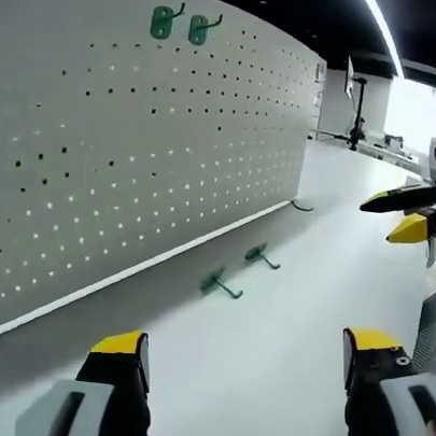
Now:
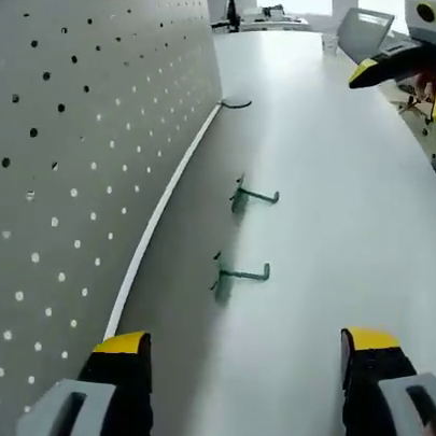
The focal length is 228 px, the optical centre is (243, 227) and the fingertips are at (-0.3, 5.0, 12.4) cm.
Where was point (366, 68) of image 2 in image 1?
[377, 197]
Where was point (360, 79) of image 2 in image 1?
[369, 204]
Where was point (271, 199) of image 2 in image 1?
[273, 266]
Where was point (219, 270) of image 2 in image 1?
[214, 277]
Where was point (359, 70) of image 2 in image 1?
[371, 198]
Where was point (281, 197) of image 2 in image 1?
[280, 268]
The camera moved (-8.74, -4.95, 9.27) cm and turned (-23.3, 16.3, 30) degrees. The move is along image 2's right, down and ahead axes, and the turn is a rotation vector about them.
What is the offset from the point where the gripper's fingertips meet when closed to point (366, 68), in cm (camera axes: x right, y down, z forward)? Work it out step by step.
Match in image 1: (377, 197)
Lens distortion: too large to triangulate
Depth ≈ 16.9 cm
Right of the camera ≈ 12.9 cm
Down from the camera ≈ -16.6 cm
From the fingertips = (right, down, depth) − fingertips = (12.9, -16.6, 16.9) − (-0.3, 5.0, 12.4) = (13.2, -21.6, 4.5) cm
Between the fingers? no
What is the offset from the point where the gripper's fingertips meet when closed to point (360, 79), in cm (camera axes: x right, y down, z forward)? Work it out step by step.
Match in image 1: (369, 204)
Lens distortion: too large to triangulate
Depth ≈ 18.0 cm
Right of the camera ≈ 12.3 cm
Down from the camera ≈ -15.7 cm
From the fingertips = (right, down, depth) − fingertips = (12.3, -15.7, 18.0) − (-0.3, 5.0, 12.4) = (12.6, -20.7, 5.6) cm
Between the fingers? no
